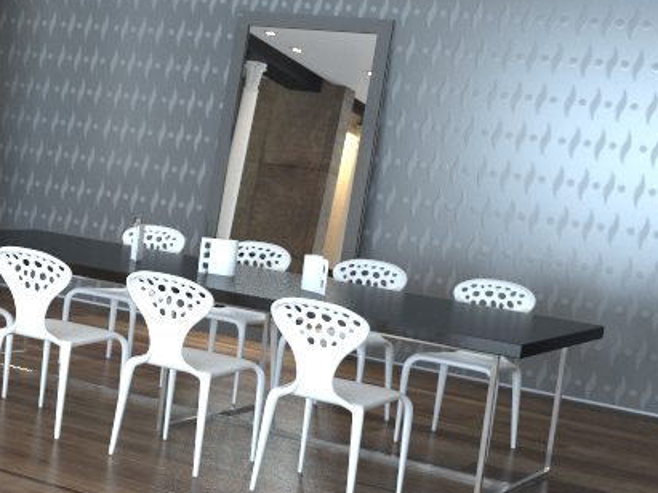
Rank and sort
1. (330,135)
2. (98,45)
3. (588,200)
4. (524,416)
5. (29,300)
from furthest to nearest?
(98,45)
(330,135)
(588,200)
(524,416)
(29,300)

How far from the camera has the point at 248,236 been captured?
10031mm

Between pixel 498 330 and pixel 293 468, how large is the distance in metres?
1.08

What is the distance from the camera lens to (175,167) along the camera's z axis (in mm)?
10469

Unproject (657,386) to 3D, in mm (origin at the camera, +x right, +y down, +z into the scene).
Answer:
(1988, 861, 8976)

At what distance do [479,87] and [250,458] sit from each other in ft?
12.7

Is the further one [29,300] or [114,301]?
[114,301]

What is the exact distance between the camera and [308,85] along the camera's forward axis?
991cm

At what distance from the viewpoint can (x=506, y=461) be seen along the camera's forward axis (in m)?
7.06

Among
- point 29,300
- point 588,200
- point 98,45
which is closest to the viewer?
point 29,300

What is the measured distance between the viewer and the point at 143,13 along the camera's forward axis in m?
10.6

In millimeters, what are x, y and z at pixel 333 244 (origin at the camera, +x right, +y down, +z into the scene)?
(27, -15, 9742)

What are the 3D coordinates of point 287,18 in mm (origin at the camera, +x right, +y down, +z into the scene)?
(-297, -1592, 10003)

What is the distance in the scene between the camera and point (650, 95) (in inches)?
353

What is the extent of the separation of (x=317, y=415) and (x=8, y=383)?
5.41 ft

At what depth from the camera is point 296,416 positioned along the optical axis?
7465 millimetres

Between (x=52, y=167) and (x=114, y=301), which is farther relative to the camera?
(x=52, y=167)

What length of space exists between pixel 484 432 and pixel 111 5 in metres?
5.83

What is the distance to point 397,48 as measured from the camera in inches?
381

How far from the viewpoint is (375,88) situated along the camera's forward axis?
31.8 ft

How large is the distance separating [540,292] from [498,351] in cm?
348

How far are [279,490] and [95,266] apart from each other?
155 cm

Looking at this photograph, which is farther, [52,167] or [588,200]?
[52,167]
